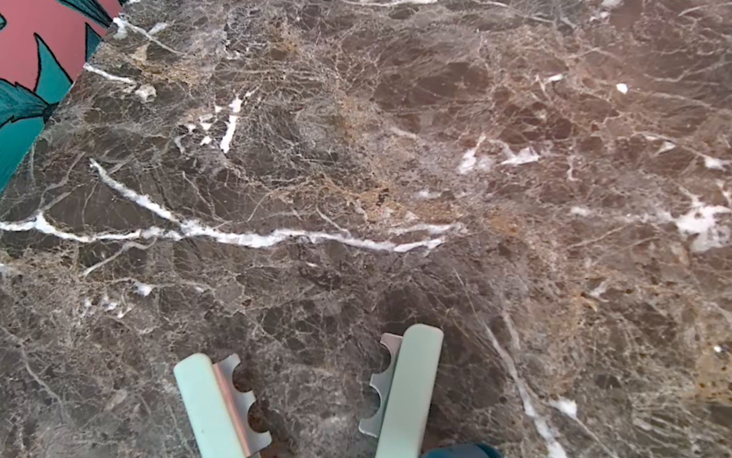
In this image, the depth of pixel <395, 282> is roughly 23 cm.
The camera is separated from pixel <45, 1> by 35 cm.
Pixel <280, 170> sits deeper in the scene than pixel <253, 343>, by 4 cm.
